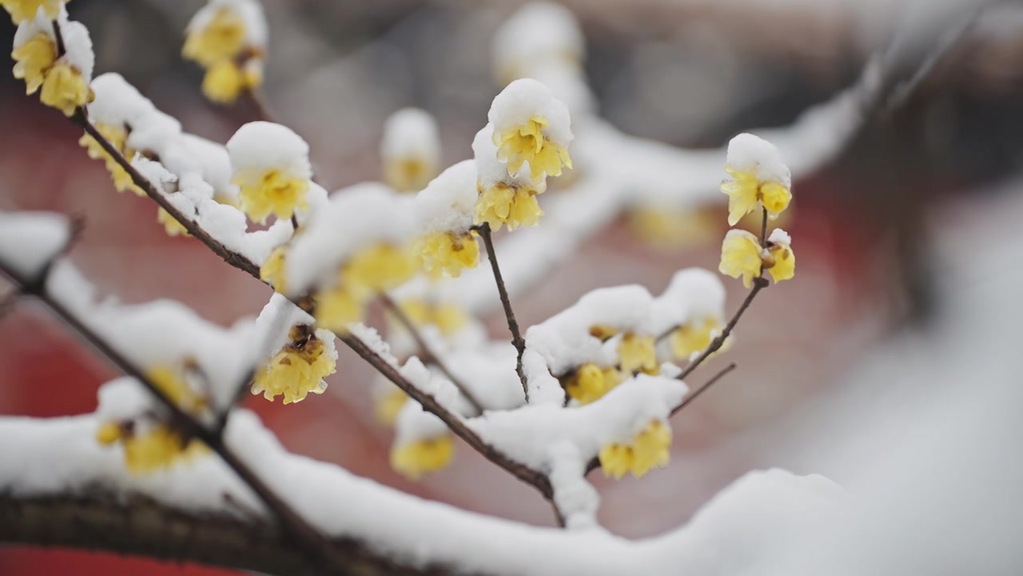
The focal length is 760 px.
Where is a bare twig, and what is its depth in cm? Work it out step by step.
Pixel: (505, 302)
Edges: (483, 222), (528, 401)
Span in pixels = sqrt((528 - 483)^2 + (401 - 222)^2) = 185 px
Actual span ≈ 5.2 cm
Distance = focal length * actual span / span in pixels = 760 * 5.2 / 185 = 21.4 cm
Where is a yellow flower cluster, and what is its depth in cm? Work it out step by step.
Pixel: (157, 434)
Edges: (127, 467), (189, 386)
Span in pixels = sqrt((189 - 127)^2 + (467 - 386)^2) = 102 px
Actual span ≈ 2.6 cm
Distance = focal length * actual span / span in pixels = 760 * 2.6 / 102 = 19.4 cm
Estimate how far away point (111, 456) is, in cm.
21.1
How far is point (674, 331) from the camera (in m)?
0.264
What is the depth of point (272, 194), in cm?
18.8
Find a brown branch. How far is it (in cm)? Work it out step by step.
Pixel: (449, 418)
Edges: (339, 336), (551, 496)
Span in pixels = sqrt((551 - 339)^2 + (496 - 336)^2) = 266 px
Actual span ≈ 7.4 cm
Distance = focal length * actual span / span in pixels = 760 * 7.4 / 266 = 21.1 cm
